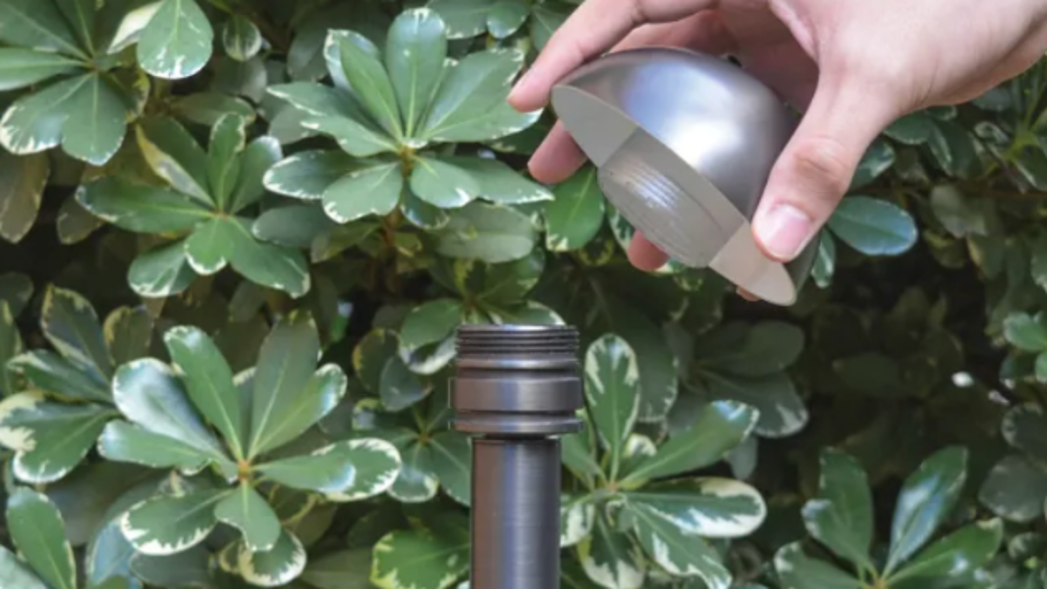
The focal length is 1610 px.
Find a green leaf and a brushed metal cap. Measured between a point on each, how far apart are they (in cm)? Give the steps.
Green leaf: at (339, 470), depth ≈ 63.1 cm
Brushed metal cap: at (685, 158), depth ≈ 45.3 cm
Gap in the image plane ≈ 15.9 cm
Depth gap = 63.1 − 45.3 = 17.8 cm
Total distance = √(gap in the image plane² + depth gap²) = √(15.9² + 17.8²) = 23.9 cm
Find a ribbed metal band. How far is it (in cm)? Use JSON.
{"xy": [516, 381], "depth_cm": 44.2}
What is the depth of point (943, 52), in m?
0.493
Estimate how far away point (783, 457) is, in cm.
83.6
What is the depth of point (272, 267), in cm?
65.5
